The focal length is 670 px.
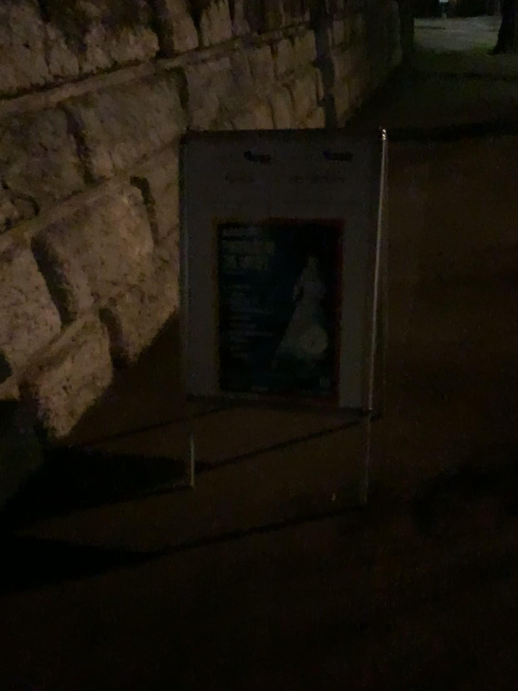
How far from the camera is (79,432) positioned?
2722mm

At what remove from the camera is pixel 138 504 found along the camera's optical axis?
228cm

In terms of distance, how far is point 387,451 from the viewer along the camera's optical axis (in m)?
2.48

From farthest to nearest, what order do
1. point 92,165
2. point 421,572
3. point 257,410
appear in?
1. point 92,165
2. point 257,410
3. point 421,572

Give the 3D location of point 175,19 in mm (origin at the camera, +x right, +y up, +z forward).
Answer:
(-484, 1905, 3850)

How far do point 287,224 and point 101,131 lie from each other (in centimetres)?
141

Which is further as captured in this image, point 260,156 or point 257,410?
point 257,410

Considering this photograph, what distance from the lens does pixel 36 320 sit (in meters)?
2.52

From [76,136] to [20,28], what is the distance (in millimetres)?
510

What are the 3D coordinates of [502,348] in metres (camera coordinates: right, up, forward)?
(1.17, -0.01, 3.19)

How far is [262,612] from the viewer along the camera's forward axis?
5.97 feet

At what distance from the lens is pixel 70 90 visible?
278 centimetres

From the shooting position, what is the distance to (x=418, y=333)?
3418mm

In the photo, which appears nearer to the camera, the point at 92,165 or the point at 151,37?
the point at 92,165

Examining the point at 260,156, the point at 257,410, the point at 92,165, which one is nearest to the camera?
the point at 260,156

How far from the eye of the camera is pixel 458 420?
104 inches

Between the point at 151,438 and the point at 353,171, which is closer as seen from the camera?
the point at 353,171

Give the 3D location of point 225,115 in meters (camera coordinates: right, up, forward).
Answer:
(-0.24, 1.68, 4.82)

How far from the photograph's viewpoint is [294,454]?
8.17ft

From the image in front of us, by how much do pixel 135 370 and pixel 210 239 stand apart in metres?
1.26

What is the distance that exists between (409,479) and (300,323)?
2.24ft

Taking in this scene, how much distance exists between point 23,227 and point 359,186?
124 centimetres

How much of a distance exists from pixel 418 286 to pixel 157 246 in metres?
1.58
